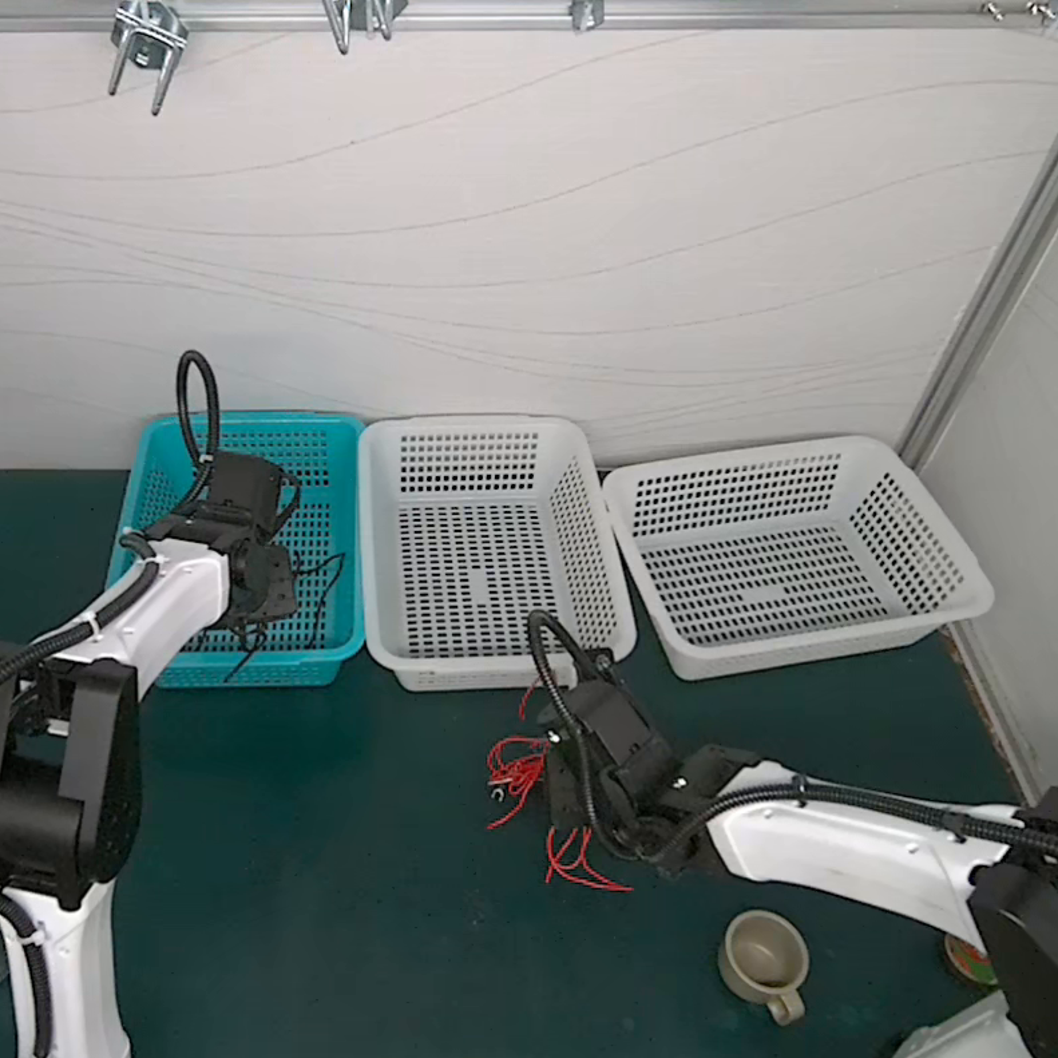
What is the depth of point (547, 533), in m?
1.178
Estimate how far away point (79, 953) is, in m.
0.588
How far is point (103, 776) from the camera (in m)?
0.535
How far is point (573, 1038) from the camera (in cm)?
82.8
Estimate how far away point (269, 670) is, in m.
0.918
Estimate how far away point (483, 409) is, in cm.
120.1
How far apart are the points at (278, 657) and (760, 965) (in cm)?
50.5
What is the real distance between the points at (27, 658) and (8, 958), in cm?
19.4
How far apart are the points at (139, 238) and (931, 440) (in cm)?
96.7
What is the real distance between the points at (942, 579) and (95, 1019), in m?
0.918
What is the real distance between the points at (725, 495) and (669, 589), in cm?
12.1
